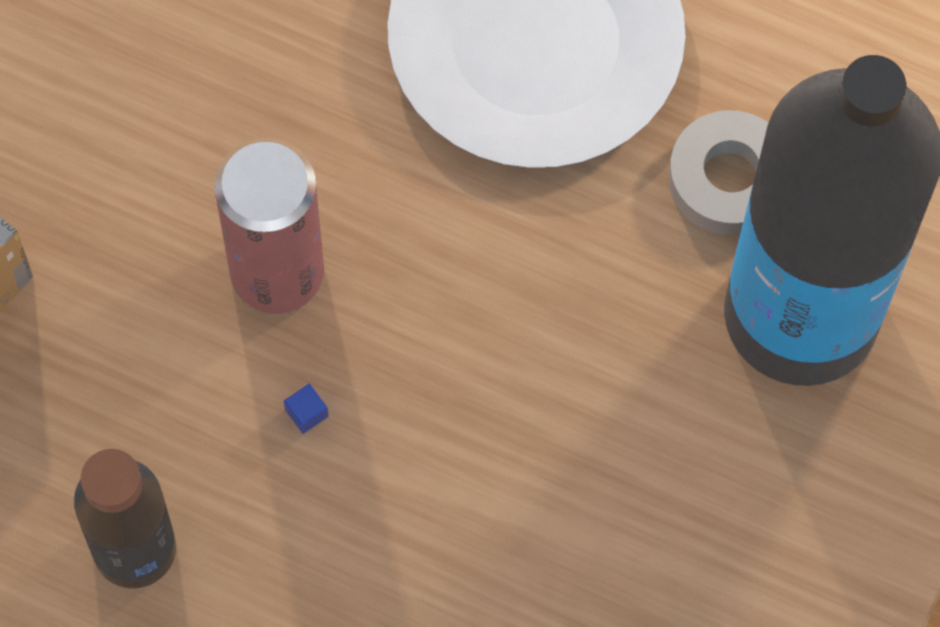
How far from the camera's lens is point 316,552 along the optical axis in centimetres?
170.4

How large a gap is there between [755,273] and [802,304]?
3.1 centimetres

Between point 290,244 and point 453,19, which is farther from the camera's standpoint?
point 453,19

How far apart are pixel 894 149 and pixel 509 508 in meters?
0.341

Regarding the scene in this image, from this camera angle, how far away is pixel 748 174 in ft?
5.847

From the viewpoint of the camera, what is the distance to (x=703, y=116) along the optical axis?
177.4 centimetres

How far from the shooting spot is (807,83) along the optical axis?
1.535 m

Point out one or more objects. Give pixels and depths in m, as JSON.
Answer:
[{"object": "block", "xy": [305, 409], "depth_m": 1.713}]

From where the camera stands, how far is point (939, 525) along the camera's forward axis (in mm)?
1712

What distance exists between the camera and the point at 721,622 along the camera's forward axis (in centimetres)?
169.2

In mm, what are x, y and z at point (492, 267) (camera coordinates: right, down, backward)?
(12, -26, -1761)

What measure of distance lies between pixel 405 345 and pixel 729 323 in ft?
0.594

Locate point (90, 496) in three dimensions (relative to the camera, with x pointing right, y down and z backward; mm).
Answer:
(-191, 92, -1576)

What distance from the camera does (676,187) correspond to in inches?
69.23

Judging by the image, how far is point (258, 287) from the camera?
171.0 cm

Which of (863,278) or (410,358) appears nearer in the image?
(863,278)

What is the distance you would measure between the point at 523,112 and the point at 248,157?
214 mm
